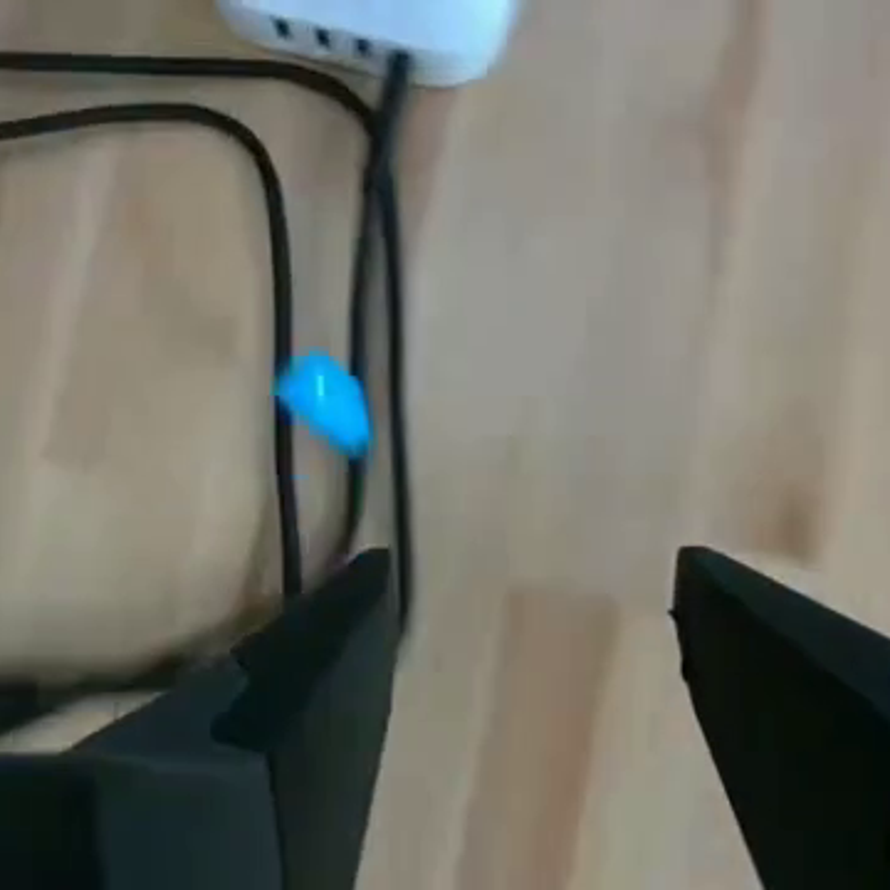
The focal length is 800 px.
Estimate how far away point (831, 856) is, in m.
0.071
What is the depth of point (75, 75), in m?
0.221
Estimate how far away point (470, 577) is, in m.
0.222
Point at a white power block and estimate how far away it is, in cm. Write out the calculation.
Pixel: (436, 38)
Opposite edges: (258, 43), (503, 43)
Apparent size = 503 - 258 = 245 px
Physical size ~ 7.0 cm
Depth = focal length * physical size / apparent size = 800 * 7.0 / 245 = 22.9 cm
